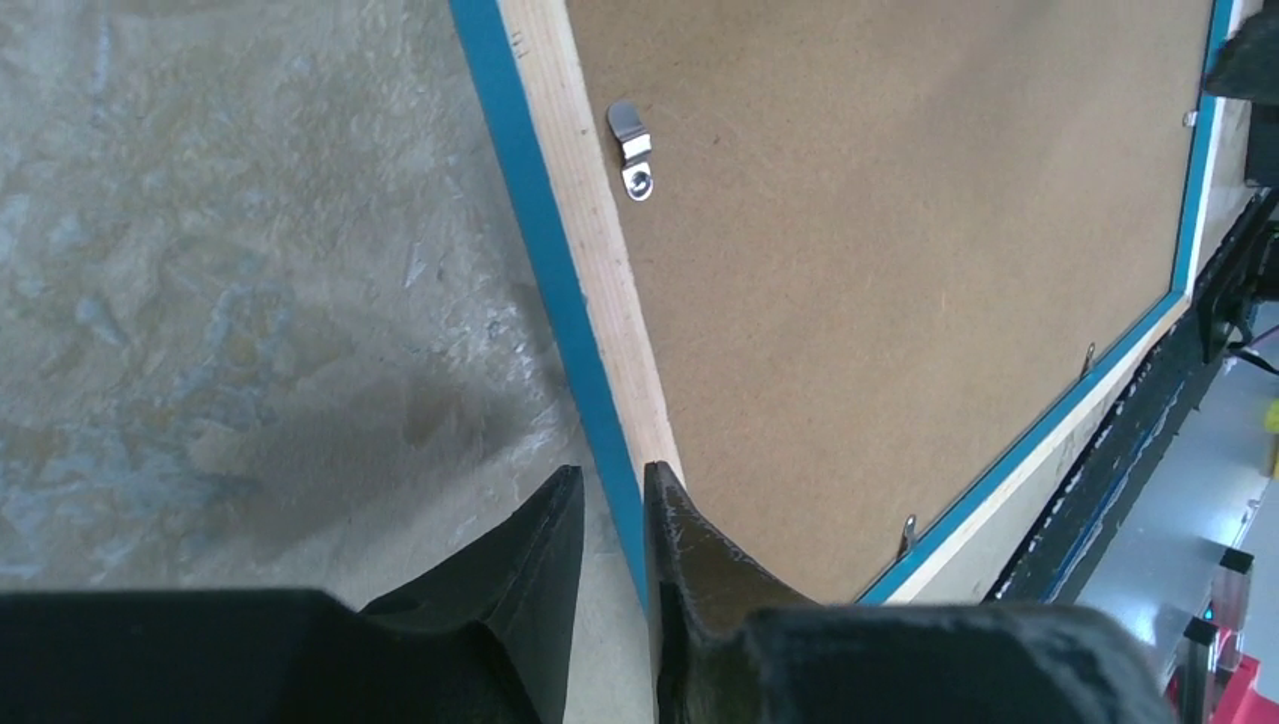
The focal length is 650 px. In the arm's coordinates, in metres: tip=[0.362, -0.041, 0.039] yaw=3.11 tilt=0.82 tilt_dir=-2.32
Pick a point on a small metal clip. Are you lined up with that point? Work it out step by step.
Small metal clip: at (632, 136)
Going straight down, the gripper lands at: (556, 440)
Gap right in the image ≈ 0.017 m
Gap up in the image ≈ 0.076 m
Image right, in the arm's axes = (cos(yaw), sin(yaw)) = (cos(3.11), sin(3.11)) = (-1.000, 0.032)
Image up, in the arm's axes = (-sin(yaw), cos(yaw)) = (-0.032, -1.000)
Move = gap right × image right + gap up × image up = 0.017 × (-1.000, 0.032) + 0.076 × (-0.032, -1.000) = (-0.019, -0.075) m
Target = tip + move = (0.362, -0.041) + (-0.019, -0.075) = (0.343, -0.116) m
Length of the move = √((-0.019)² + (-0.075)²) = 0.077 m
Lined up (within 0.02 m)? 0.077 ≥ 0.02, so no
